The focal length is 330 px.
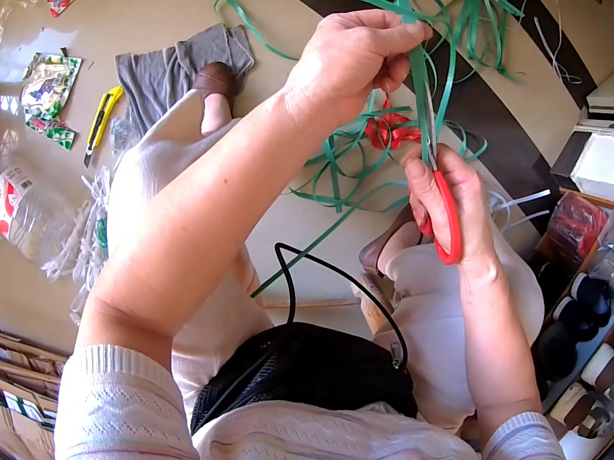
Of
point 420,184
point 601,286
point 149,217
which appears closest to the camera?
point 149,217

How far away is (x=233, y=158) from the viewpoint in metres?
0.20

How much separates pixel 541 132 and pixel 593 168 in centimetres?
18.5

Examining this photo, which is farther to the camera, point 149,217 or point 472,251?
point 472,251

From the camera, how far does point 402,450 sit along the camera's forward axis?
0.19 metres

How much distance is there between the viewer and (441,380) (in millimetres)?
354

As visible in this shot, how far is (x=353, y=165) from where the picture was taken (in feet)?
2.23

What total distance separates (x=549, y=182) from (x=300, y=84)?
94.4 centimetres

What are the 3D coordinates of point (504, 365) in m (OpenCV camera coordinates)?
(0.196, 0.139, 0.270)

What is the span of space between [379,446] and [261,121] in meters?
0.25

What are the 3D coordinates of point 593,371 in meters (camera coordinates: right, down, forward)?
(0.558, 0.286, 0.425)

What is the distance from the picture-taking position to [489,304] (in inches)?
10.63

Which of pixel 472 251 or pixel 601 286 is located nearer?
pixel 472 251

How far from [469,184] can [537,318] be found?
0.21 meters

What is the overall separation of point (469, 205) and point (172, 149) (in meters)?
0.26

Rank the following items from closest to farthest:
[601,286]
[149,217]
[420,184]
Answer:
[149,217] → [420,184] → [601,286]

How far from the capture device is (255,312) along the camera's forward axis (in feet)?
1.26

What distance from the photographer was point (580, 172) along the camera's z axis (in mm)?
653

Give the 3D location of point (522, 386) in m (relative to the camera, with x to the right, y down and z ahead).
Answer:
(0.220, 0.166, 0.264)

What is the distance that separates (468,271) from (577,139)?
82.2 centimetres

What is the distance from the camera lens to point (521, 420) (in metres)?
0.23

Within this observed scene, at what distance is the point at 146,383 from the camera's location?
0.534 ft
